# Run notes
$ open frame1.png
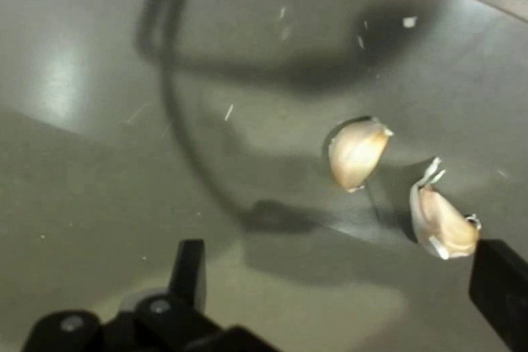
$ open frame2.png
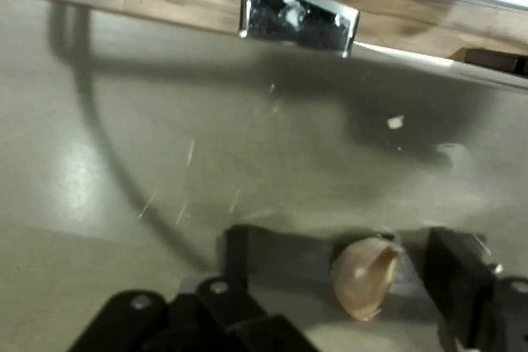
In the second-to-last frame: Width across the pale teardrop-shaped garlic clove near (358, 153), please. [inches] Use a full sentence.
Edge to edge, the pale teardrop-shaped garlic clove near (358, 153) spans 1.1 inches.
